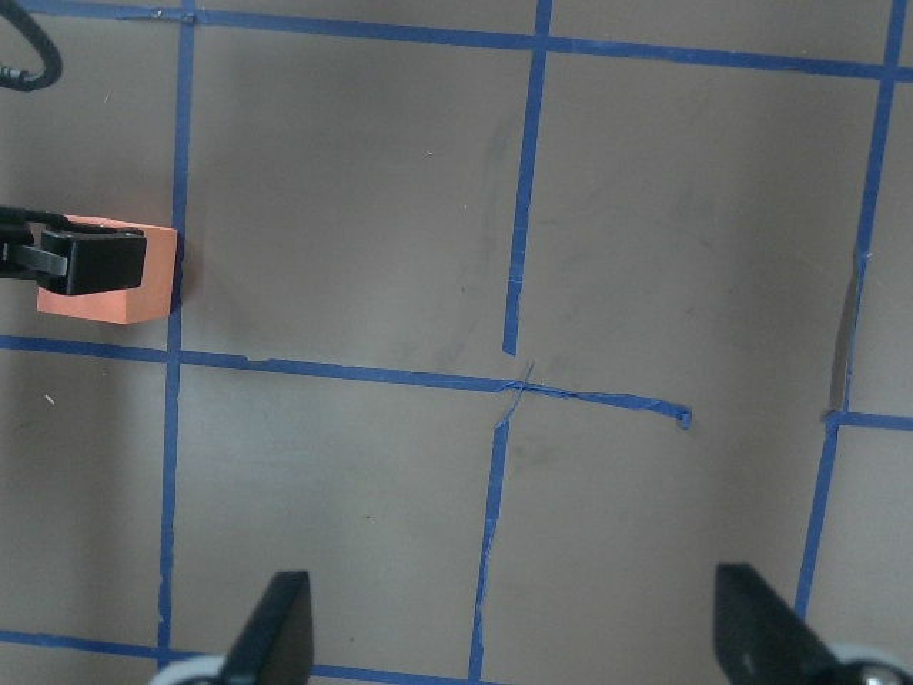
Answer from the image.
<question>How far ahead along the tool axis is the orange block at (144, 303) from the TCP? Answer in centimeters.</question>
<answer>Something like 29.2 cm.</answer>
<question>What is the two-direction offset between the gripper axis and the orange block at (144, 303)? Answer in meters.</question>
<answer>You'd move 0.224 m left and 0.052 m up.</answer>
